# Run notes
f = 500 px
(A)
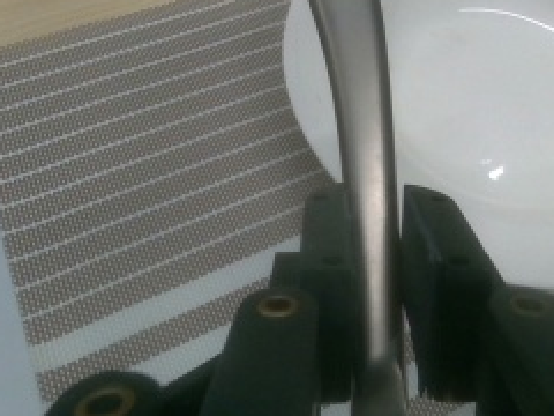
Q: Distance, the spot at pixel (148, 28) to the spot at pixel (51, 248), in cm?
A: 12.0
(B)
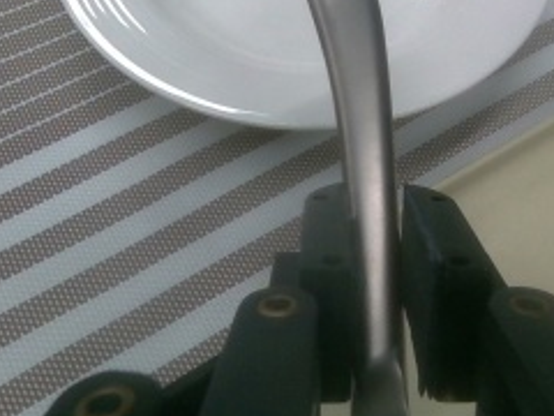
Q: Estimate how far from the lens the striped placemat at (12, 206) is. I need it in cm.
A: 20.0
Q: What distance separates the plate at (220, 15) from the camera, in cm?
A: 22.5
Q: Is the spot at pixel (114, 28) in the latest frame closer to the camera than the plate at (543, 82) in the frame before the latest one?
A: yes
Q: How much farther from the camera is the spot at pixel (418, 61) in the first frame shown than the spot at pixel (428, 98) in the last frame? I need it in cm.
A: 7.4
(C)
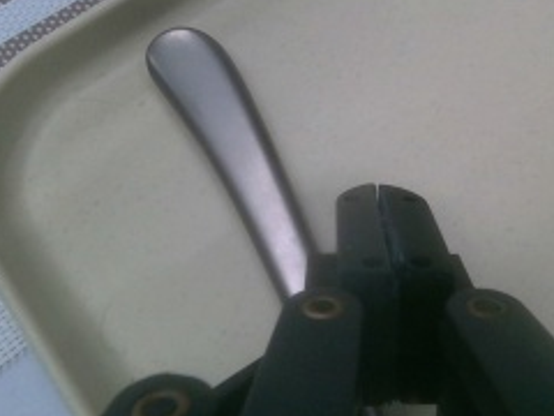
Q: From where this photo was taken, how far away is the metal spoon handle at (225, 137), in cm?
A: 12.1
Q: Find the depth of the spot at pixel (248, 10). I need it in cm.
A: 13.2
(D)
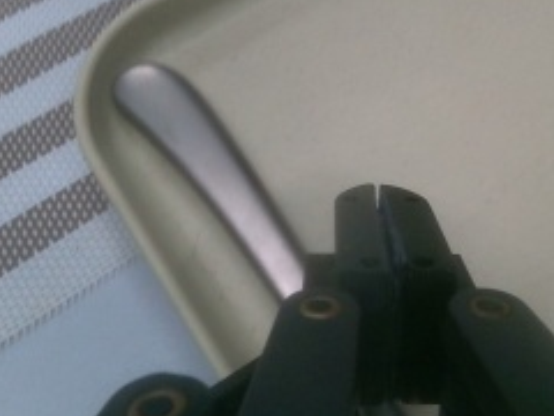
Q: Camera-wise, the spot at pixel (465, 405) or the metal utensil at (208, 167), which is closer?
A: spot at pixel (465, 405)
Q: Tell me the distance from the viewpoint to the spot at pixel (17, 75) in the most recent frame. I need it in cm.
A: 14.4
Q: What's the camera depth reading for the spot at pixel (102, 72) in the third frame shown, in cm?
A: 12.9
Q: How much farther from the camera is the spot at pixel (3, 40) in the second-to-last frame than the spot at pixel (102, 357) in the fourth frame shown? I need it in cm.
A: 2.0
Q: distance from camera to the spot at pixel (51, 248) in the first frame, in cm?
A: 21.8
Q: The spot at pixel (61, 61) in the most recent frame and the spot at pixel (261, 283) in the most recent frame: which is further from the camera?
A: spot at pixel (61, 61) in the most recent frame
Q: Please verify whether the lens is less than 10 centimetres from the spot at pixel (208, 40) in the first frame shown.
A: no
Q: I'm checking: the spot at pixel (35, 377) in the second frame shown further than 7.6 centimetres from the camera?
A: yes
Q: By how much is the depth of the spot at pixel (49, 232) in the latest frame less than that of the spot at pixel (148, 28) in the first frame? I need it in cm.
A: 13.4
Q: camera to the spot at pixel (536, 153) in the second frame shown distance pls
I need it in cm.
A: 19.3
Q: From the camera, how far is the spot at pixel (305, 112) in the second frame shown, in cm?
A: 17.4
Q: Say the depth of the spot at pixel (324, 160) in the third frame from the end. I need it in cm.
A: 20.2
